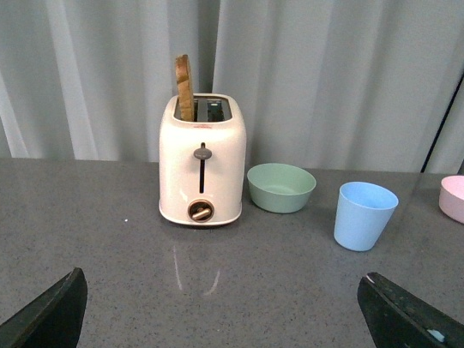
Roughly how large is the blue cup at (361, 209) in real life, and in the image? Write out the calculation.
Physical span ≈ 10.6 cm
Edges: (343, 246), (374, 184)
Span in the image = √((374 - 343)² + (246 - 184)²) = 69 px
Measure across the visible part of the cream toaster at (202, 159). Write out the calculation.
Physical span ≈ 12.4 cm
Edges: (159, 159), (244, 159)
Span in the image = 244 - 159 = 85 px
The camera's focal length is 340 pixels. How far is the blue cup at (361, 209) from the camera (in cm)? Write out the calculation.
Depth = focal length · physical span / span in the image = 340 · 10.6 / 69 = 52.2 cm
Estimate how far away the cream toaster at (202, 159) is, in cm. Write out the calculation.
Depth = focal length · physical span / span in the image = 340 · 12.4 / 85 = 49.6 cm
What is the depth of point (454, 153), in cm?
72.0
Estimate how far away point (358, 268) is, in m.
0.474
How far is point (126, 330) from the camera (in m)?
0.380
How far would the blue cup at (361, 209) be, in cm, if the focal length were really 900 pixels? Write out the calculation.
Depth = focal length · physical span / span in the image = 900 · 10.6 / 69 = 138.3 cm
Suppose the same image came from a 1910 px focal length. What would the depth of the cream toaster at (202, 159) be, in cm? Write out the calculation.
Depth = focal length · physical span / span in the image = 1910 · 12.4 / 85 = 278.6 cm
